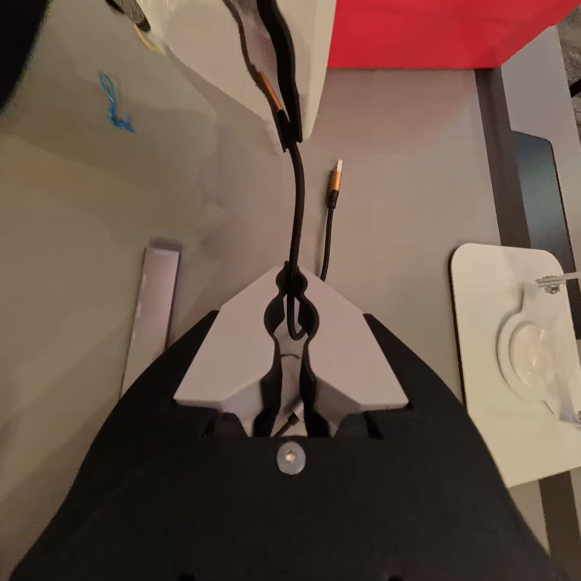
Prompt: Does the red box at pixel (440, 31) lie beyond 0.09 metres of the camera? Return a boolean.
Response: true

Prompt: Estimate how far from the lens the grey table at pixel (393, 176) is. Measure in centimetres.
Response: Somewhere near 24.0 centimetres.

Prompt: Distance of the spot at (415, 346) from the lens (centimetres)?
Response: Close to 22.0 centimetres.

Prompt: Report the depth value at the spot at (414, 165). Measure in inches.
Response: 9.8 inches, roughly.

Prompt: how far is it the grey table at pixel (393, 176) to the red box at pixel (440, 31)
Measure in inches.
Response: Roughly 5.2 inches.

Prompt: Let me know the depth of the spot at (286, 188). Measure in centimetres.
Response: About 20.6 centimetres from the camera.

